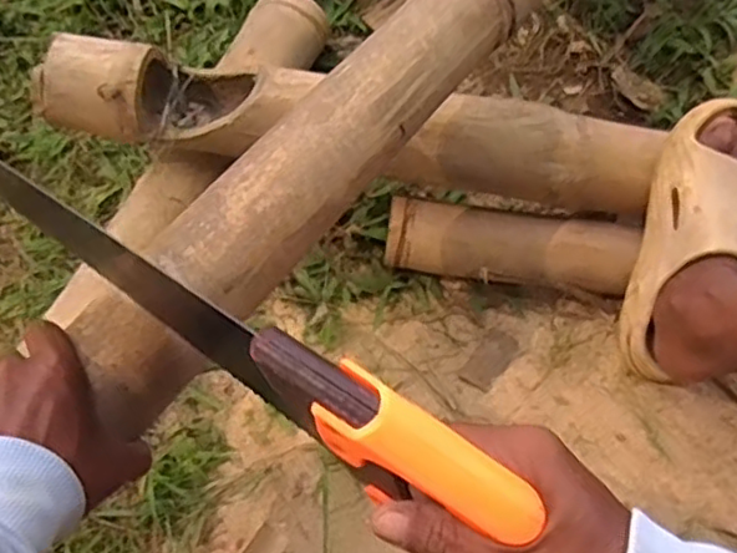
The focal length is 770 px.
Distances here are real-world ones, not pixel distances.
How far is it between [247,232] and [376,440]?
202 mm

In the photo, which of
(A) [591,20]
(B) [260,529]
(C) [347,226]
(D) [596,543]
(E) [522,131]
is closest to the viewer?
(D) [596,543]

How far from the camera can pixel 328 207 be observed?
1.694 ft

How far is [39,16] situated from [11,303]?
355mm

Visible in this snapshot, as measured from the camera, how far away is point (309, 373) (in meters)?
0.342

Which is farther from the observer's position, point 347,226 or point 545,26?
point 545,26

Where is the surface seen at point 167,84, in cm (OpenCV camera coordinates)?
(-19.4, -18.5, 73.9)

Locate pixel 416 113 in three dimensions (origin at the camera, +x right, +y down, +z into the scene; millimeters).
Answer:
(35, -117, 553)

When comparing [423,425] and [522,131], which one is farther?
[522,131]

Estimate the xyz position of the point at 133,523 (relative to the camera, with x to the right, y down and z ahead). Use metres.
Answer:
(-0.200, 0.211, 0.655)

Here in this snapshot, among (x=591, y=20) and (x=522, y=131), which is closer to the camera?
(x=522, y=131)

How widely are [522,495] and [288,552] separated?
0.397m

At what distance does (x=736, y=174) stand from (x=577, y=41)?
0.304 meters

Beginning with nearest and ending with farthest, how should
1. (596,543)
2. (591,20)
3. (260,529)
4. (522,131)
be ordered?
(596,543) → (260,529) → (522,131) → (591,20)

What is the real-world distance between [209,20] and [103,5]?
127 millimetres

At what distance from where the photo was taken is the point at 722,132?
2.215 feet

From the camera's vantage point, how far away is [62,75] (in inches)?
26.29

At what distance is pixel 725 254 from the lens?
2.157ft

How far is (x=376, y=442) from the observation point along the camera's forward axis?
0.326m

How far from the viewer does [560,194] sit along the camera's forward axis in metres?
0.730

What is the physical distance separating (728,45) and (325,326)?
0.569 m

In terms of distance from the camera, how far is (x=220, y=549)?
0.663 metres

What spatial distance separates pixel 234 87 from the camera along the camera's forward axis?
747 mm
